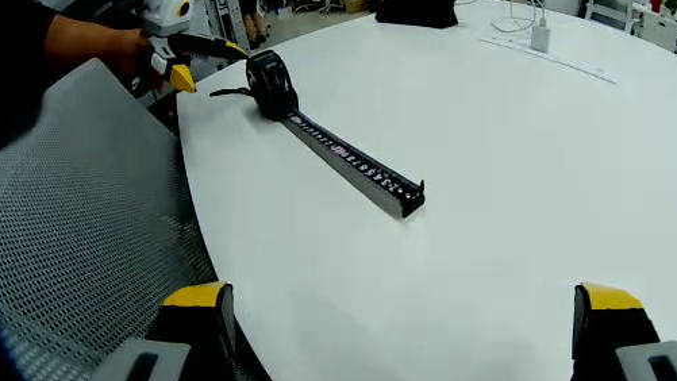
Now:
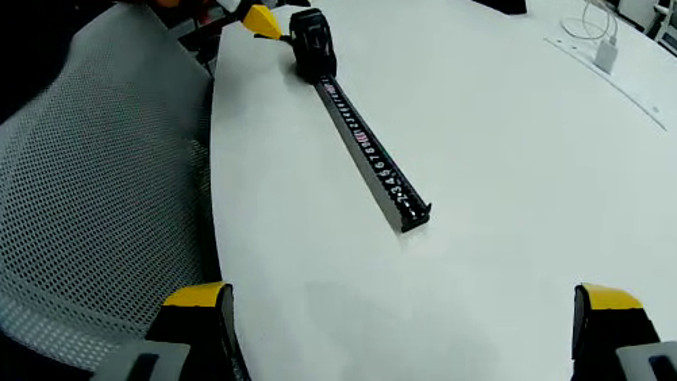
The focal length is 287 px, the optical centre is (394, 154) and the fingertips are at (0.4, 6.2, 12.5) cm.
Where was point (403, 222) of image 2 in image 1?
[402, 206]
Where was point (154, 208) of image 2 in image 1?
[144, 257]
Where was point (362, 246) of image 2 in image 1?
[366, 240]
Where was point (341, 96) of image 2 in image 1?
[308, 123]
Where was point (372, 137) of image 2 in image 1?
[348, 147]
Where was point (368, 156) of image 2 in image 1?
[350, 162]
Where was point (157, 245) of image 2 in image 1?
[154, 295]
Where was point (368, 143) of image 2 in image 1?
[346, 153]
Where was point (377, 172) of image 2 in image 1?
[364, 173]
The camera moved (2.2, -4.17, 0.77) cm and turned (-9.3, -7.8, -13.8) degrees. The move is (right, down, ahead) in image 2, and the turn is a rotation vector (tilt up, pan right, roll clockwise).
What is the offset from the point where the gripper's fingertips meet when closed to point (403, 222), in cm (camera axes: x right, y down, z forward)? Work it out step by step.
Same point in image 1: (402, 206)
Lens distortion: small
Corrected for the turn = (402, 206) rotated by (9.3, 7.8, 13.8) degrees = (434, 165)
Parallax in y = 165 - 222 = -57 px
Pixels from centre = 165 - 154 = 11 px
Depth = (focal length · move down - pixels from centre · move ahead) / parallax = (287 · (-4.17) - 11 · 0.77) / (-57) = (-1196.79 - 8.47) / (-57) = -1205.26 / (-57) = 21.1 cm
Right of the camera = (x - centre x) · depth / focal length = (403 - 394) · 21.1 / 287 = 0.7 cm
Down from the camera = (y - centre y) · depth / focal length = (222 - 154) · 21.1 / 287 = 5.0 cm
Offset = (right, down, depth) - fingertips = (0.7, 5.0, 21.1) - (0.4, 6.2, 12.5) = (0.3, -1.2, 8.6) cm
Would the fingertips close on that exact spot? no
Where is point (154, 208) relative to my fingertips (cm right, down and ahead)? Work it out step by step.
Same point in image 1: (144, 257)
Lens distortion: too large to triangulate
Depth by eye ≈ 18.6 cm
Right of the camera ≈ -21.4 cm
Down from the camera ≈ 4.8 cm
Offset = (right, down, depth) - fingertips = (-21.4, 4.8, 18.6) - (0.4, 6.2, 12.5) = (-21.8, -1.4, 6.1) cm
Would the fingertips close on that exact spot? no
